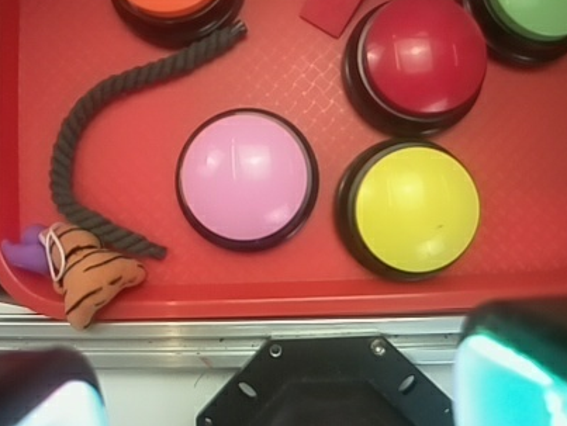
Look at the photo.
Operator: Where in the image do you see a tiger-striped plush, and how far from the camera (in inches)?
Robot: (x=97, y=274), 10.0 inches
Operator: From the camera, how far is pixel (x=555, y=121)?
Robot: 11.7 inches
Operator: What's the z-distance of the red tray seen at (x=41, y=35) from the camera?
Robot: 11.5 inches
